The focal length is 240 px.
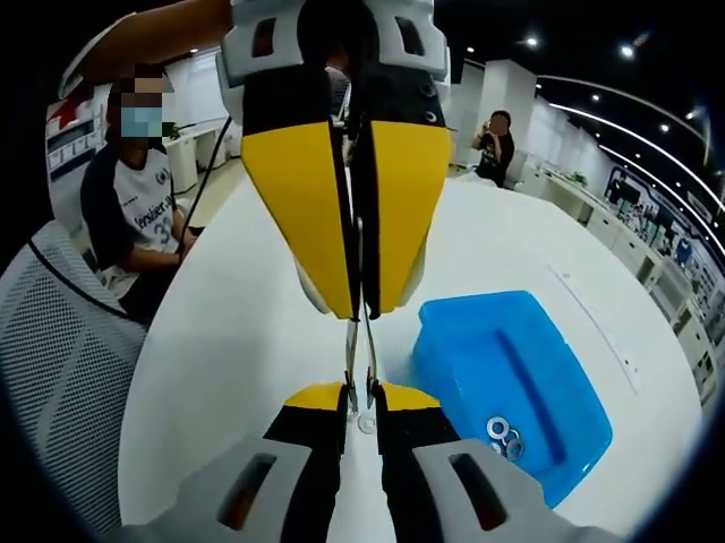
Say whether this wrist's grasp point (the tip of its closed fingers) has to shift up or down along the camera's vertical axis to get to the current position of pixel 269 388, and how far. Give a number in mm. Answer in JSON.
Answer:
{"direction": "down", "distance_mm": 19}

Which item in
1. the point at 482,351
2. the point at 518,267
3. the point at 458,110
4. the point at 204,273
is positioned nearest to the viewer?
the point at 482,351

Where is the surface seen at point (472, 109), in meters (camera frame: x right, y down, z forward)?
(1.912, -2.963, 3.140)

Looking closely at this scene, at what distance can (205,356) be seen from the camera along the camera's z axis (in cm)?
15.8

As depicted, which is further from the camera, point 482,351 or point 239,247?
point 239,247

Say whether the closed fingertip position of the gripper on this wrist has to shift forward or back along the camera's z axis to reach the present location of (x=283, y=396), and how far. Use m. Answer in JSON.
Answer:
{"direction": "forward", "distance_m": 0.022}

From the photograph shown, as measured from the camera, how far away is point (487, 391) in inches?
6.30

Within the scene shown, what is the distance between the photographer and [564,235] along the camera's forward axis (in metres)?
0.485

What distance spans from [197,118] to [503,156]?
447.1 centimetres

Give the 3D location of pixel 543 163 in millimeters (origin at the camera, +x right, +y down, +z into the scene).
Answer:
(3658, -2325, 3476)

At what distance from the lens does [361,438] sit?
0.131 metres

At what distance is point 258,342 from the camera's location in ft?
0.589

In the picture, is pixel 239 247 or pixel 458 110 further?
pixel 458 110

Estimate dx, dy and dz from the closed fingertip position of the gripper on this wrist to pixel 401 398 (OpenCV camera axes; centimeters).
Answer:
(1.1, -1.3, -4.0)

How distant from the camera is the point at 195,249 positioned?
26.5 centimetres

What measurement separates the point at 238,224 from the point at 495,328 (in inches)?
14.42

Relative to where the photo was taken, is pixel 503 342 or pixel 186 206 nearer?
pixel 503 342

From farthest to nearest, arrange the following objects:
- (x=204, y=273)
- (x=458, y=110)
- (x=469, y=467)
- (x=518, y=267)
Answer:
(x=458, y=110) > (x=518, y=267) > (x=204, y=273) > (x=469, y=467)

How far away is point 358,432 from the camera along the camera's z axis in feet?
0.441

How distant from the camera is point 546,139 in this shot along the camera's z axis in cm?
315.4

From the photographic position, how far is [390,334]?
20.4cm

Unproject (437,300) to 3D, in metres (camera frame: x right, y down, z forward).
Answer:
(0.052, 0.017, 0.165)

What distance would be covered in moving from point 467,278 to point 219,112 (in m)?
4.439

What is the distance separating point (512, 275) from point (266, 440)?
34.7 cm

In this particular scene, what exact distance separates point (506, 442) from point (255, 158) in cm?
21.3

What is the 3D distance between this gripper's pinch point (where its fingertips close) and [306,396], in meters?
0.049
